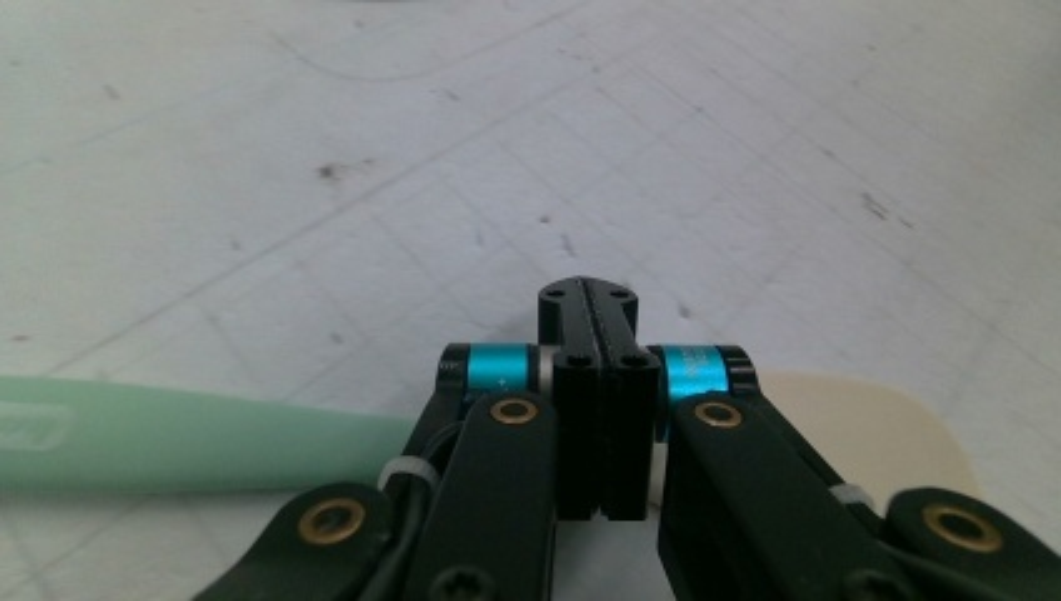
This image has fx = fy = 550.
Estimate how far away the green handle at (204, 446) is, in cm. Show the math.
Actual span ≈ 1.7 cm
Endpoints: (203, 492), (206, 395)
Apparent span = √((206 - 203)² + (492 - 395)²) = 97 px
Distance = focal length · actual span / apparent span = 550 · 1.7 / 97 = 9.6 cm
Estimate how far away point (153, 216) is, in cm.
11.6
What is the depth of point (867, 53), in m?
0.196
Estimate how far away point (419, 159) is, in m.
0.136
